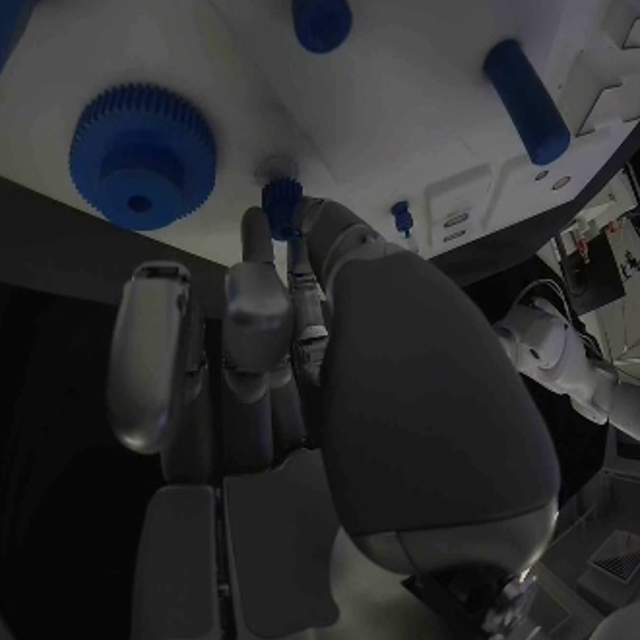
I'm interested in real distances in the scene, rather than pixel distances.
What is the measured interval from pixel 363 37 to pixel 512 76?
0.174 ft

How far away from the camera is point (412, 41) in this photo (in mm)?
58

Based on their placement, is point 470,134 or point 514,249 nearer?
point 470,134

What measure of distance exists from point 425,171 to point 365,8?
11.5 centimetres

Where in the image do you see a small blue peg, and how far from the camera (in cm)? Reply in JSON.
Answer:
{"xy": [284, 196], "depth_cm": 12.9}

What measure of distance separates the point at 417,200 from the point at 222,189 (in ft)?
0.453

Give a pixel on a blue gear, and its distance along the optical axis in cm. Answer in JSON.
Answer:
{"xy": [140, 156], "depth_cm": 7.3}

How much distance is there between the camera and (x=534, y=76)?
53 millimetres

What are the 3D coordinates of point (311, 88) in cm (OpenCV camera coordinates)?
(-0.5, -6.0, 7.1)

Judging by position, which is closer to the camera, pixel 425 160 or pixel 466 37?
pixel 466 37

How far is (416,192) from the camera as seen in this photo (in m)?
0.168

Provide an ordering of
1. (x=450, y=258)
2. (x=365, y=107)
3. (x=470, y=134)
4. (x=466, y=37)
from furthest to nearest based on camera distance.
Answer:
1. (x=450, y=258)
2. (x=470, y=134)
3. (x=365, y=107)
4. (x=466, y=37)

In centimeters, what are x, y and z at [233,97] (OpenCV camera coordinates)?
(-3.4, -6.5, 8.1)

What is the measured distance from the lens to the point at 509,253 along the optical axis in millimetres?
423

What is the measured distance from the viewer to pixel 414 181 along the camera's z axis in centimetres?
15.6

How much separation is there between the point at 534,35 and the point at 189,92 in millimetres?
128

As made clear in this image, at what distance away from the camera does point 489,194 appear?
0.185 metres

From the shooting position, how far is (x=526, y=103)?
55 mm

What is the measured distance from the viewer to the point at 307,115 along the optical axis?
0.265 ft
